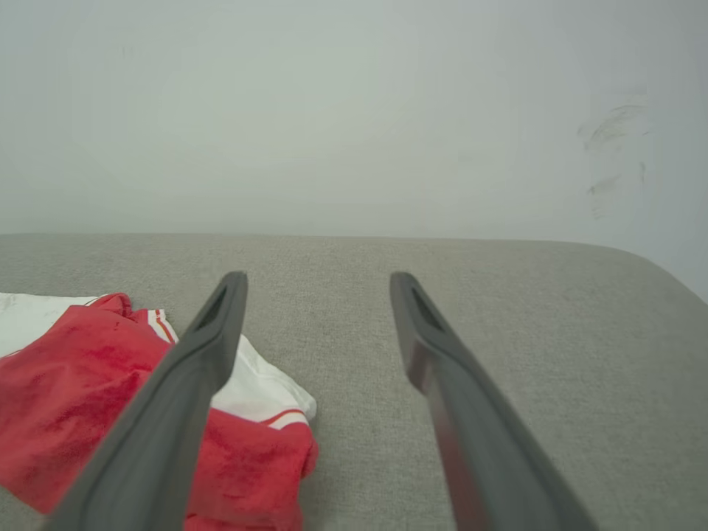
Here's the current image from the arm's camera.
> Please report the distance between the lens and the surface at (46,215). (in inches)
Approximately 26.3 inches.
> Depth difference? the surface at (292,149) vs. the surface at (512,296). (in inches)
Approximately 8.5 inches.
> Given the surface at (656,324) and the surface at (139,145), return the one farther from the camera.
The surface at (139,145).
> Report the depth value at the surface at (684,21). (in inches)
Approximately 19.5 inches.
> How far is the surface at (592,459) from where the picture was taken? (in inches)
Approximately 9.3 inches.
> How far would I have to move to get from the surface at (46,215) to the surface at (592,459) in a straight line? (in inches)
Approximately 36.6 inches.
